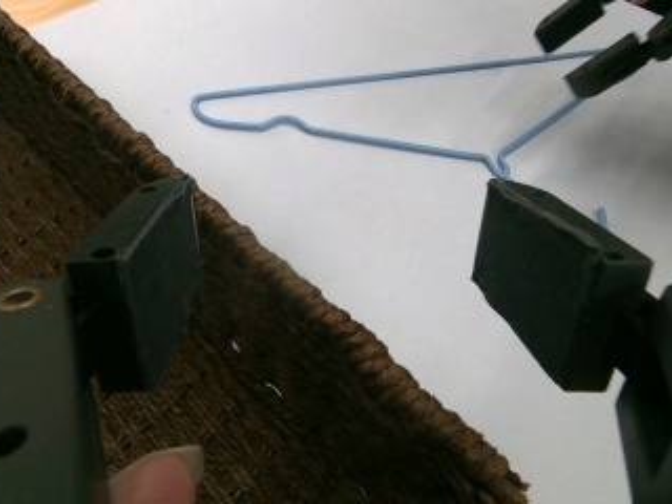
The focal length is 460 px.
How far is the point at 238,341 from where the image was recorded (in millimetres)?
202

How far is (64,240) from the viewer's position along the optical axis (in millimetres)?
248

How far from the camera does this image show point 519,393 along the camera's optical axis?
0.797ft

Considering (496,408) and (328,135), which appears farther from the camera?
(328,135)

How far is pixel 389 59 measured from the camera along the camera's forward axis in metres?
0.38

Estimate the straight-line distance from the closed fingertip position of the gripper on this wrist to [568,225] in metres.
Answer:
0.05

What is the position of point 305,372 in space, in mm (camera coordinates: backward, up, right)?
(-155, -41, -11)

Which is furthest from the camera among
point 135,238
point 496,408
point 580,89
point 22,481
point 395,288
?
point 580,89

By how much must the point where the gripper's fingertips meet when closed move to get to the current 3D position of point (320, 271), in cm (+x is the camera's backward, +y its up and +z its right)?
(-15.7, -1.6, -0.9)

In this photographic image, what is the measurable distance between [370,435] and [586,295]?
0.281 ft

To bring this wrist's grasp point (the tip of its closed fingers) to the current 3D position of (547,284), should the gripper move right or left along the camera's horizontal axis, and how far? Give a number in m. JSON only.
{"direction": "right", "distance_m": 0.042}

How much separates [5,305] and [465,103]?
354 mm

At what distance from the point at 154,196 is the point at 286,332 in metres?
0.06

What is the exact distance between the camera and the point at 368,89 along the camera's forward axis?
358 millimetres

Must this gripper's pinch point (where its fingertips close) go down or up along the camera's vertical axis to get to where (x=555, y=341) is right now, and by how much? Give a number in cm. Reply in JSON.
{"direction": "down", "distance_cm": 2.2}

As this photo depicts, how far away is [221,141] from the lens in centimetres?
30.8

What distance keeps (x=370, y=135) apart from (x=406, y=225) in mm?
81

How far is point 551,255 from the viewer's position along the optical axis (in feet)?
0.29

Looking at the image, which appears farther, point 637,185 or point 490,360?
point 637,185

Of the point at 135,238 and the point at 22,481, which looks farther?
the point at 135,238

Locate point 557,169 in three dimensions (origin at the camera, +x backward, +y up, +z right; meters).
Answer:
(-0.337, 0.060, 0.160)

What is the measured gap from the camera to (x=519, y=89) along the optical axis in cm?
38.2

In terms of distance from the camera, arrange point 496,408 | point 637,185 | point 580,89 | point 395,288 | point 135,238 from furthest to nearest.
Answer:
point 637,185 > point 580,89 > point 395,288 > point 496,408 > point 135,238

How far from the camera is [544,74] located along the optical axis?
0.40 m

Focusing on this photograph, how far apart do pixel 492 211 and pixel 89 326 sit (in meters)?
0.09

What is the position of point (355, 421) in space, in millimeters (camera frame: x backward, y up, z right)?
(-145, -54, 6)
